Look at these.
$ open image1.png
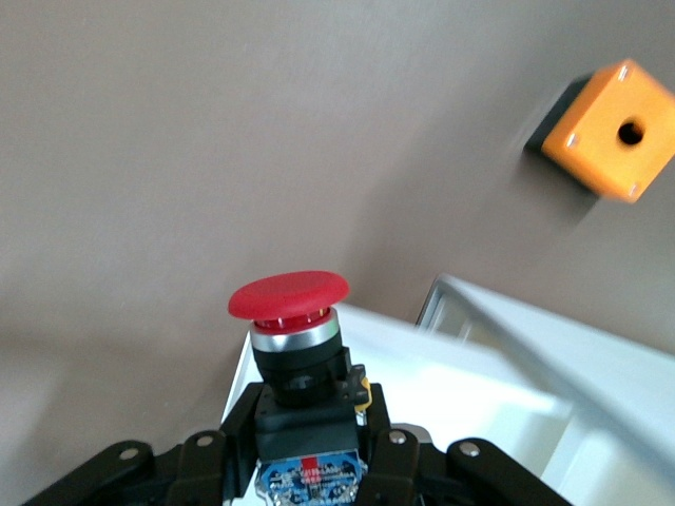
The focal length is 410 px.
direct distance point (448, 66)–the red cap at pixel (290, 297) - 30 centimeters
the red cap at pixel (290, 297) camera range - 13 centimeters
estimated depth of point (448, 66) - 35 centimeters
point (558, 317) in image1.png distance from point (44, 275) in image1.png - 49 centimeters
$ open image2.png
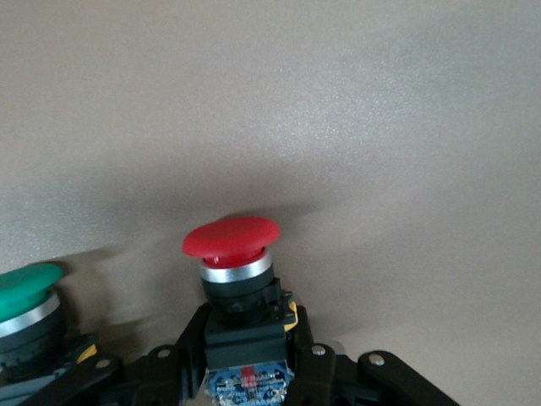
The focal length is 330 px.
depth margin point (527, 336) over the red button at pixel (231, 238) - 3 centimeters
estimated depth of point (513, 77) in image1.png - 35 centimeters
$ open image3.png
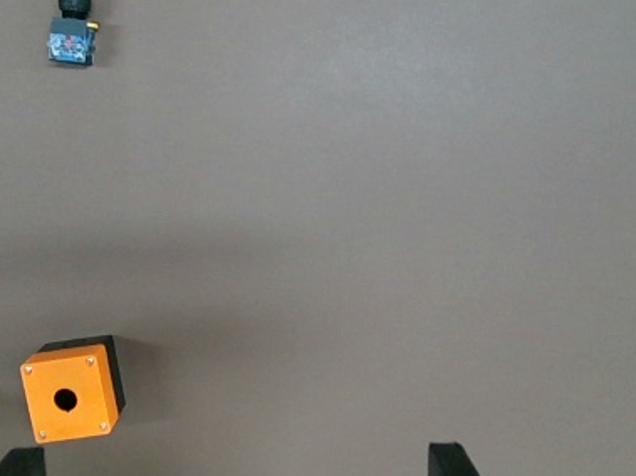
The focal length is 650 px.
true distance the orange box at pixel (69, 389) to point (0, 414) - 12 centimeters
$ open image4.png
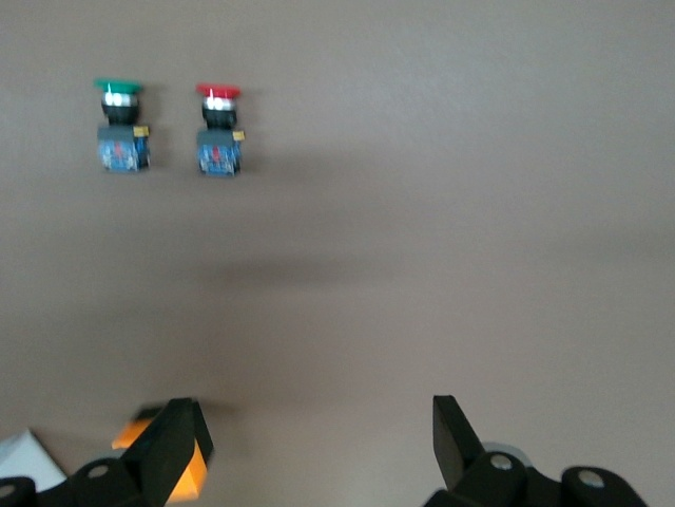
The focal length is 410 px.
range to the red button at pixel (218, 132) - 37 centimeters
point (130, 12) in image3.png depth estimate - 60 centimeters
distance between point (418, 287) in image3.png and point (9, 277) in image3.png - 41 centimeters
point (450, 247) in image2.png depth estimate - 16 centimeters
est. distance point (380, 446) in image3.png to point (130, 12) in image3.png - 50 centimeters
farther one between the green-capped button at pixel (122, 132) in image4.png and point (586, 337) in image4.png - Point (586, 337) in image4.png
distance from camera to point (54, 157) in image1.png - 35 centimeters
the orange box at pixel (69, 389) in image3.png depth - 59 centimeters
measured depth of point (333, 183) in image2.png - 15 centimeters
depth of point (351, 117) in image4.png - 39 centimeters
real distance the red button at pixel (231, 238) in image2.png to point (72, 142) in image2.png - 9 centimeters
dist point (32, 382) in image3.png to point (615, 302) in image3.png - 57 centimeters
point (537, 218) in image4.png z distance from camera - 41 centimeters
